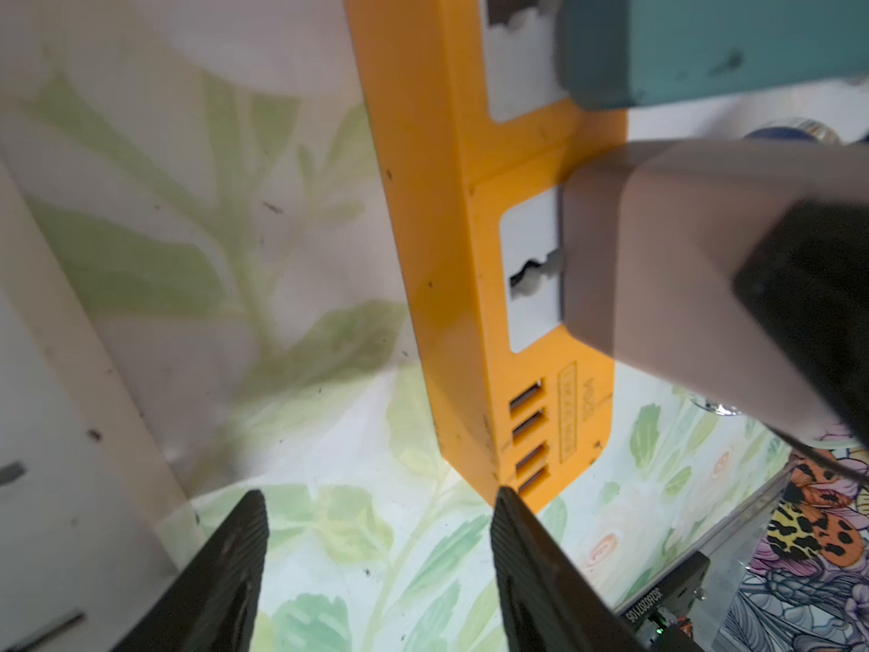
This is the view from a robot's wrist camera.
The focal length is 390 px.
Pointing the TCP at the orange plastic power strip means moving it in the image up.
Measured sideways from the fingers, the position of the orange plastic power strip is 37 millimeters right.
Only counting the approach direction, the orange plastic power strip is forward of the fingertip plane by 19 millimeters.
